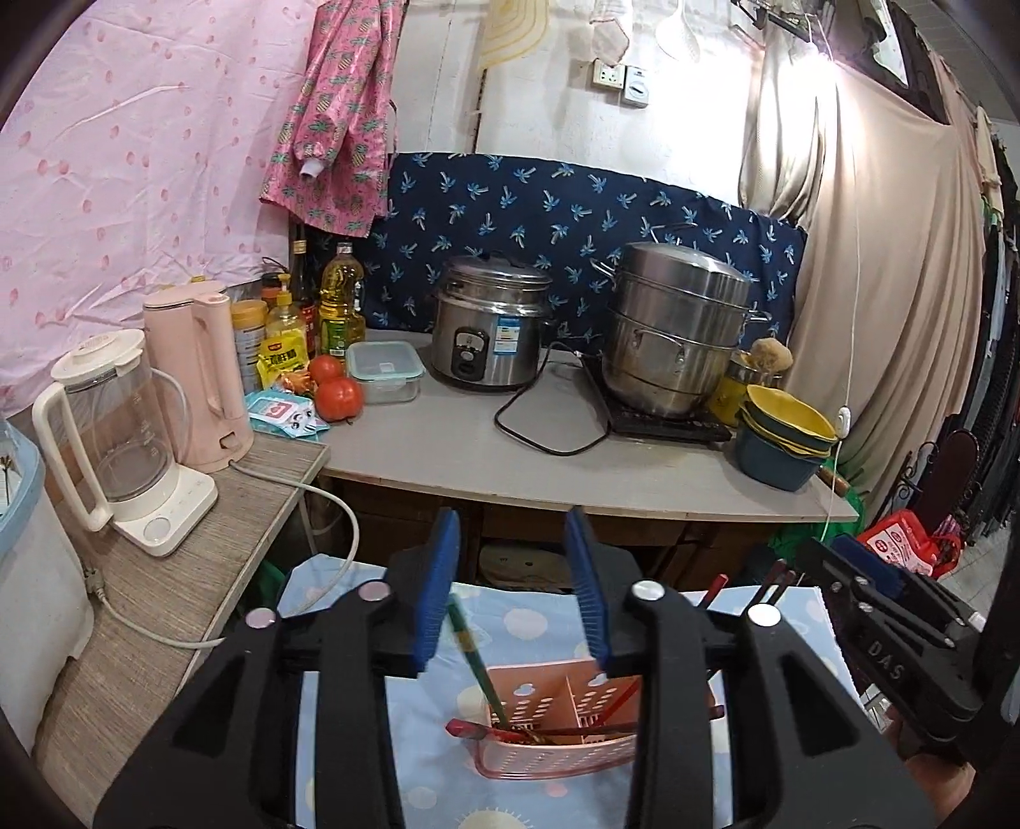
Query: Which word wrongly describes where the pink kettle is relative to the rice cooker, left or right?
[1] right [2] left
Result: [1]
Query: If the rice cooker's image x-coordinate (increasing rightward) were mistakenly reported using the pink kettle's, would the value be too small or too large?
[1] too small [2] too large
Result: [1]
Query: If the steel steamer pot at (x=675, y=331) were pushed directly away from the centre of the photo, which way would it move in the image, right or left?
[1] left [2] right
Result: [2]
